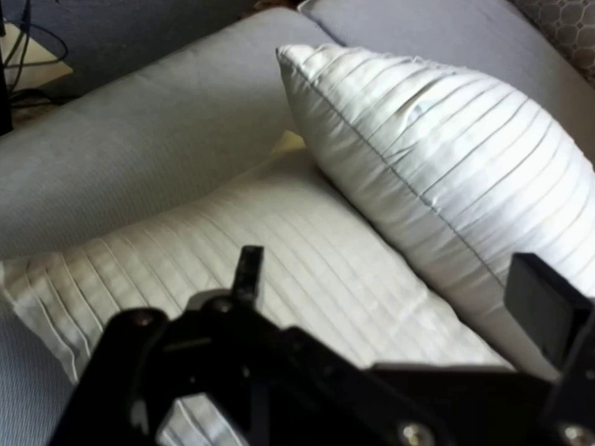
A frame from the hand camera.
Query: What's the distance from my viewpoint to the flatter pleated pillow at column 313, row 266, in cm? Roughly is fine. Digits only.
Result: 28
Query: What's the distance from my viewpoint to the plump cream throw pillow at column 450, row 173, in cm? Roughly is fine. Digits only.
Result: 29
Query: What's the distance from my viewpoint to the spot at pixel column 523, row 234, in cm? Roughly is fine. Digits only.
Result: 29
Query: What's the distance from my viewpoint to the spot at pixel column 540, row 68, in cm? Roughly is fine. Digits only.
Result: 95
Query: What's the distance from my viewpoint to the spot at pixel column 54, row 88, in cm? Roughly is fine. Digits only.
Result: 80
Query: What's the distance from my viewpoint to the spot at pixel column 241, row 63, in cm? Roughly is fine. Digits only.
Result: 58
